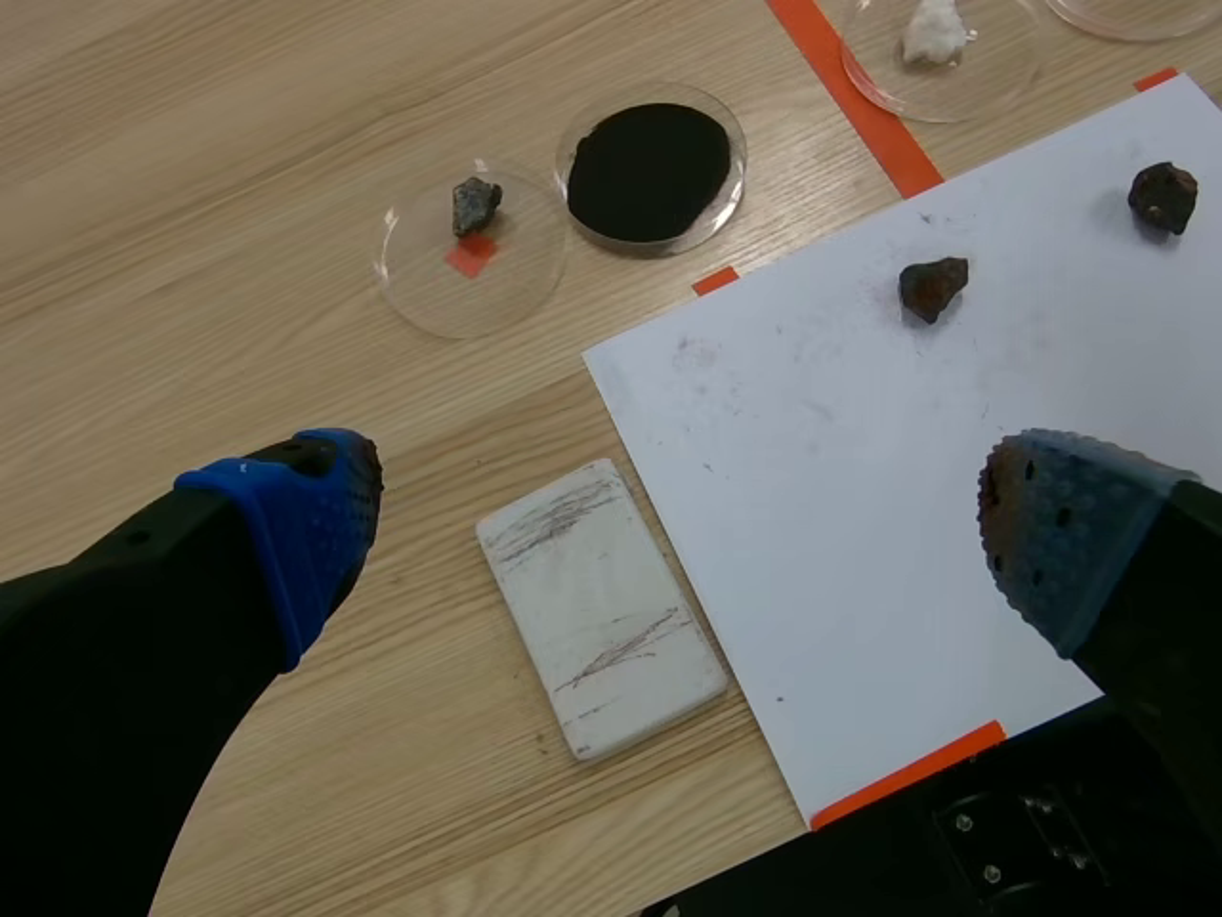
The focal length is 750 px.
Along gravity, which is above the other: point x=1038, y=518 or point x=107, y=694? point x=107, y=694
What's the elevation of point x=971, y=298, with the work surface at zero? 0.0 centimeters
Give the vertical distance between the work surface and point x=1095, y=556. 20.6 centimeters
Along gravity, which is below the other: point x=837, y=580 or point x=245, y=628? point x=837, y=580
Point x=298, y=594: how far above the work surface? 20.8 centimeters
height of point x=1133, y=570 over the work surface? 21.0 centimeters
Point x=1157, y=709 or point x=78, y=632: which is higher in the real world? point x=78, y=632
